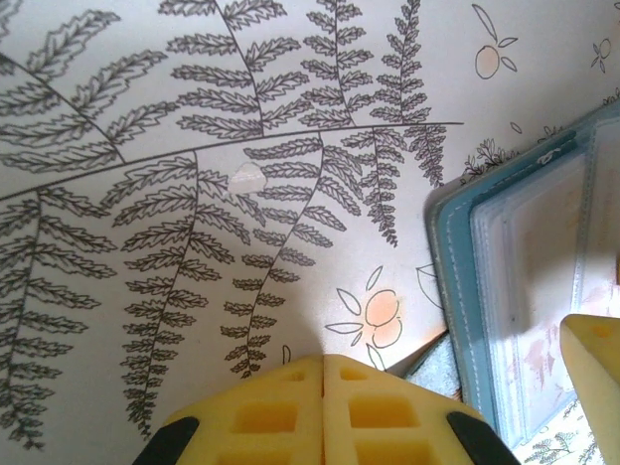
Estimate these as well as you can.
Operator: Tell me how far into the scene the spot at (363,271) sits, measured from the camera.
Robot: 9.2 centimetres from the camera.
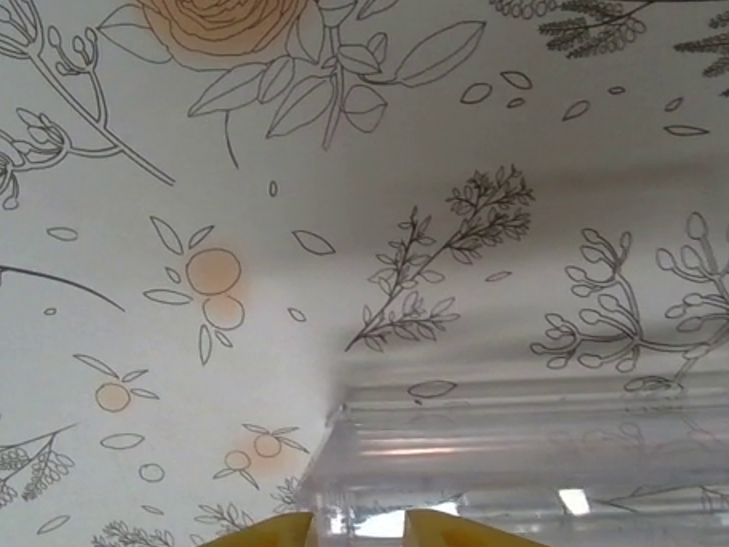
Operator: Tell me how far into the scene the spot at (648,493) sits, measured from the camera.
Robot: 15.1 centimetres from the camera.
